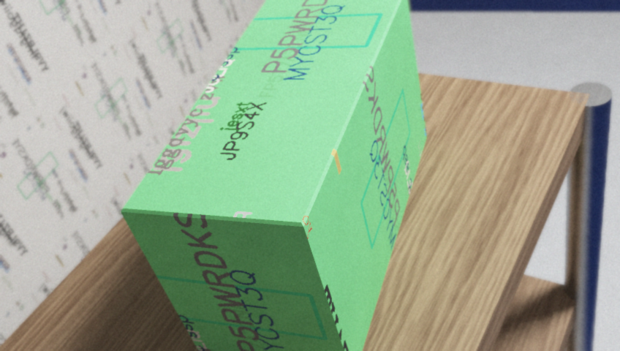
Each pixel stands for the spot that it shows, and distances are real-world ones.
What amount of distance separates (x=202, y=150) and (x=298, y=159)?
3.4cm

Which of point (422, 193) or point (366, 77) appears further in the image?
point (422, 193)

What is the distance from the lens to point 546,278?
950 millimetres

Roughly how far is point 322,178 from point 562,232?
2.916ft

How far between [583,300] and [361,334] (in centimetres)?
21.4

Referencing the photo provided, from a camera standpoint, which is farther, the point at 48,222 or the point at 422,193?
the point at 48,222

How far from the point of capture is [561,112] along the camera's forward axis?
1.018 feet

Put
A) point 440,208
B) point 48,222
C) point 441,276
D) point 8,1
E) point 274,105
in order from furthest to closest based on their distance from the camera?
point 48,222 → point 8,1 → point 440,208 → point 441,276 → point 274,105

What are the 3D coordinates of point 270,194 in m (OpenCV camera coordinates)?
(-0.011, 0.005, 0.196)

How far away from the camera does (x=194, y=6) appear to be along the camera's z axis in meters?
1.39

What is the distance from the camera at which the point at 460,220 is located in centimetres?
27.6

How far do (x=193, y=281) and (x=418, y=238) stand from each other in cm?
9.6

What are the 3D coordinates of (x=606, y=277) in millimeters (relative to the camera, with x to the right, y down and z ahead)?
(399, 137, 930)

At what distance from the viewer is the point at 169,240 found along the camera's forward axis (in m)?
0.21

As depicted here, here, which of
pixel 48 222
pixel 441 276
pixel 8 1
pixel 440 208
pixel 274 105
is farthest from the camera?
pixel 48 222

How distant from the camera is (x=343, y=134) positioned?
0.21m

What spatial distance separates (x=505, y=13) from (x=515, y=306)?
1193mm

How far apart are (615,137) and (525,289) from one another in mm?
811

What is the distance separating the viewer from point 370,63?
235 mm

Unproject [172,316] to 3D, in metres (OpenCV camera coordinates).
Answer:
(-0.054, 0.056, 0.271)

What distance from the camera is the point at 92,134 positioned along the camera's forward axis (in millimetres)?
1172

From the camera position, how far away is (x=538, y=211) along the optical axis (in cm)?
27.1
